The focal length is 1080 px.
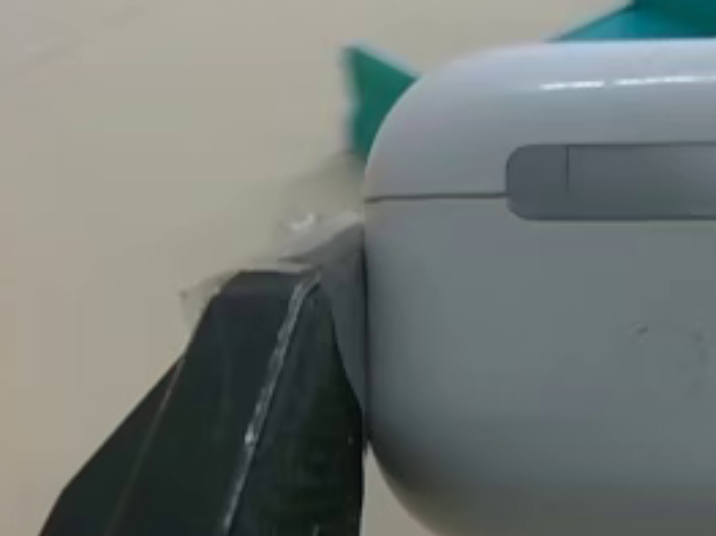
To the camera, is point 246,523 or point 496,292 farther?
point 496,292

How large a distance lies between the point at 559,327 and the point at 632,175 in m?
0.01

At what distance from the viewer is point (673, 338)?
8.4 cm

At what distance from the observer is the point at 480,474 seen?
0.294 ft

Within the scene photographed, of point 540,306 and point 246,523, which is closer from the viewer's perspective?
point 246,523

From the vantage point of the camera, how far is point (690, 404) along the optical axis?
0.08m

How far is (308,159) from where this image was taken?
32.9 cm

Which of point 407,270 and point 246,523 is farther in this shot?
point 407,270

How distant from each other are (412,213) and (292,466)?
2.6 cm

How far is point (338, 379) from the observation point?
3.48 inches

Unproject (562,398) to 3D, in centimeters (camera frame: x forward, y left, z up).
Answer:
(8.7, -1.6, -1.1)

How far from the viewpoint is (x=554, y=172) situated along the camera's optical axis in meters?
0.09

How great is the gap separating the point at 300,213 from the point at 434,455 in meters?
0.22

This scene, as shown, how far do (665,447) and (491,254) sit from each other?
0.069 feet

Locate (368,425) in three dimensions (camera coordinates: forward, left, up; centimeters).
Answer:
(9.5, -0.1, -1.4)

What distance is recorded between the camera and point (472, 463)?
0.09 metres

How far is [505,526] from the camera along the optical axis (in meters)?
0.09
